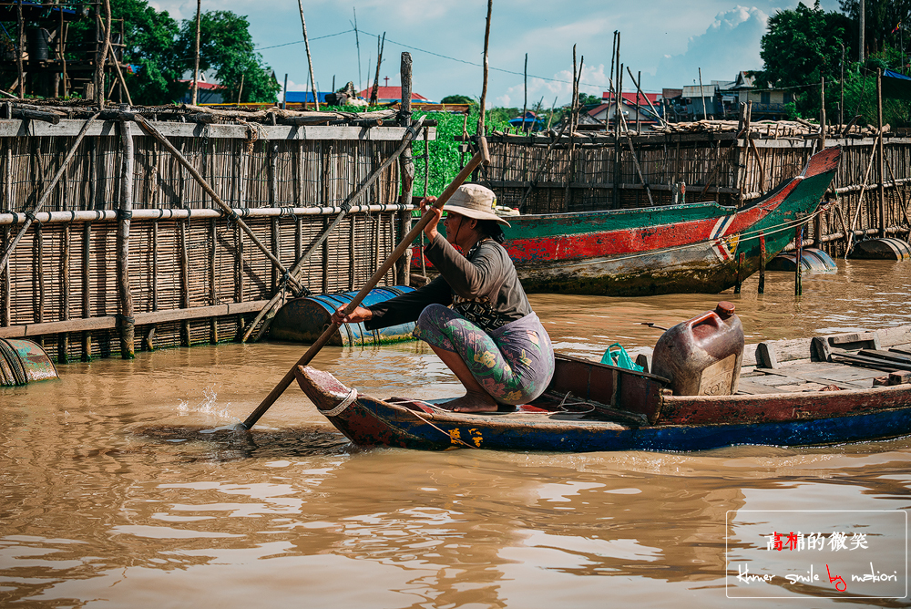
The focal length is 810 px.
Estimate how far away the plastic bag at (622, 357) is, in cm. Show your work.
Edge pixels: (601, 359), (644, 369)
Actual size ≈ 31.8 cm
Size in pixels = √((644 - 601)² + (369 - 359)²) = 44 px
Depth = focal length · actual size / size in pixels = 810 · 31.8 / 44 = 585.4 cm
